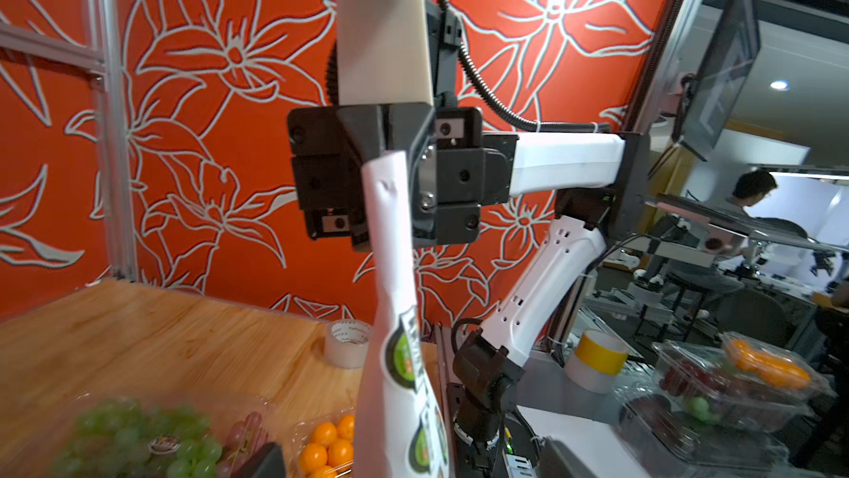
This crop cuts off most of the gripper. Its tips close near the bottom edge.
Sideways, where's the orange box near (327, 460) compared to the fingertips?
Options: right: 0.095 m | left: 0.095 m
left: 0.095 m

How far forward must the end effector still travel before its fingertips come level with the grape box near (135, 455)?
Options: 0.176 m | 0.125 m | 0.089 m
0.125 m

What lateral offset do the fingertips have to make up to be aligned with the grape box near (135, 455)?
Options: right: 0.245 m | left: 0.245 m
left: 0.245 m

